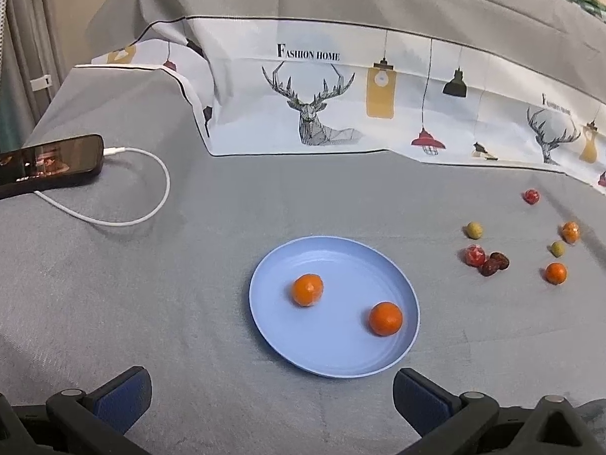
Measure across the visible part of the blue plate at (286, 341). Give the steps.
Actual size ≈ 19.9 cm
Opposite edges: (249, 287), (419, 327)
Size in pixels = sqrt((419 - 249)^2 + (327 - 287)^2) = 175 px
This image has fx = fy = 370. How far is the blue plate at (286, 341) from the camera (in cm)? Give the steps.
Distance from the camera = focal length * actual size / size in pixels = 370 * 19.9 / 175 = 42.1 cm
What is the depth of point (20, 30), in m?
0.544
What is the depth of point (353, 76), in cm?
66.7
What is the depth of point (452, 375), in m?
0.384
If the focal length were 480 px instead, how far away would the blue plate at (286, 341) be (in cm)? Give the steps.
Distance from the camera = focal length * actual size / size in pixels = 480 * 19.9 / 175 = 54.6 cm
